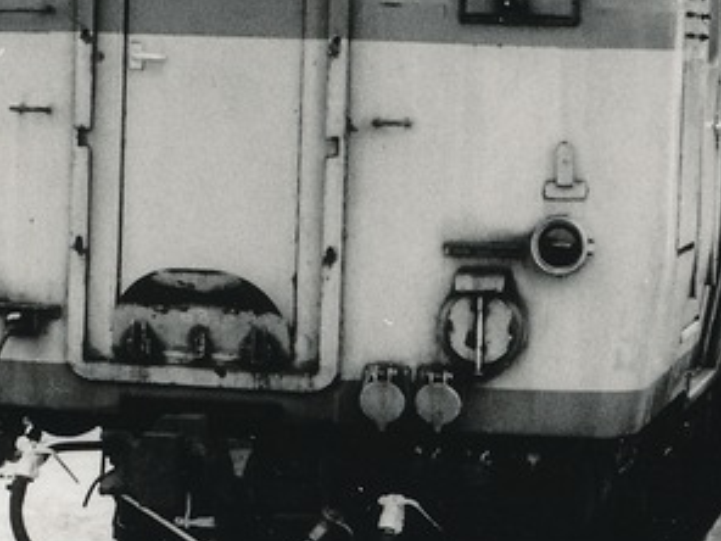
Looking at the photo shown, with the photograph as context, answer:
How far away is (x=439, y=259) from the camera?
6.50 meters

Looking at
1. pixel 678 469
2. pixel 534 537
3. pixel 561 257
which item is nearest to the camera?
pixel 561 257

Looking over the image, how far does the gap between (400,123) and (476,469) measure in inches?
39.8

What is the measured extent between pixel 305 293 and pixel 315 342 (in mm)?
138

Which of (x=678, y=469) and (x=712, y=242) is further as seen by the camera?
(x=678, y=469)

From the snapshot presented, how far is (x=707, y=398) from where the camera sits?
926 centimetres

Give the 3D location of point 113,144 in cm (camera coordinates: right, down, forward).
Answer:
(-70, -36, 664)

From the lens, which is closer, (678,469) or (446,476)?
(446,476)

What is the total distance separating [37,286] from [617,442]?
1716mm

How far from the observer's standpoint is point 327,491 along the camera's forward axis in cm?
671

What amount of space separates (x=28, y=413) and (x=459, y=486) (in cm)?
127

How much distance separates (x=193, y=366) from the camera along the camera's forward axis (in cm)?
655

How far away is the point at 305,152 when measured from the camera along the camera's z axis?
6.52 m

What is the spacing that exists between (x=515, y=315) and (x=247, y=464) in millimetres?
904

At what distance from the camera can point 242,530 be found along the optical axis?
6827 millimetres

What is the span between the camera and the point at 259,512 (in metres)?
6.79

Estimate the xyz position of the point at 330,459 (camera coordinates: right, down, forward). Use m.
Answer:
(-0.09, 0.53, 6.66)

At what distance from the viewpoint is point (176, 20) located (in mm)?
6603

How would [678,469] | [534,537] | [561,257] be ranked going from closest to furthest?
1. [561,257]
2. [534,537]
3. [678,469]

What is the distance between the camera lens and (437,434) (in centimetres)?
654

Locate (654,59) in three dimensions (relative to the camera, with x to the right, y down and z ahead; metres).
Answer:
(0.82, -0.59, 6.46)

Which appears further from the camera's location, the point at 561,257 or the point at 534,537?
the point at 534,537

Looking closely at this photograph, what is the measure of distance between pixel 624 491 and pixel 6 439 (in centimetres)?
232
